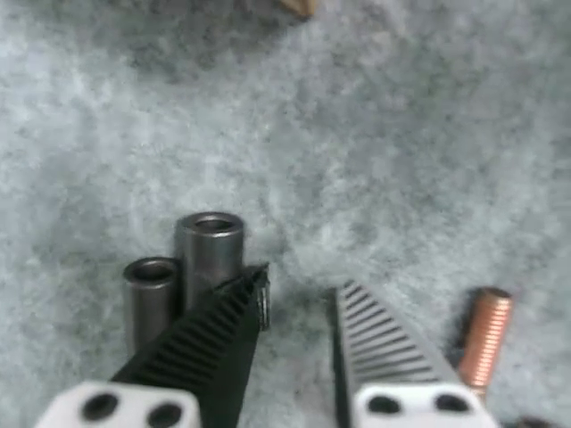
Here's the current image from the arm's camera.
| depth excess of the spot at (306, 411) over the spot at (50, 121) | 2.1 centimeters. |
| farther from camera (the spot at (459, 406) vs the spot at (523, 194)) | The spot at (523, 194). |
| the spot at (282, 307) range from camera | 11.7 centimeters. |
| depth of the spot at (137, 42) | 9.8 centimeters. |
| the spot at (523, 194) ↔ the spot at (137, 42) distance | 9.9 centimeters. |
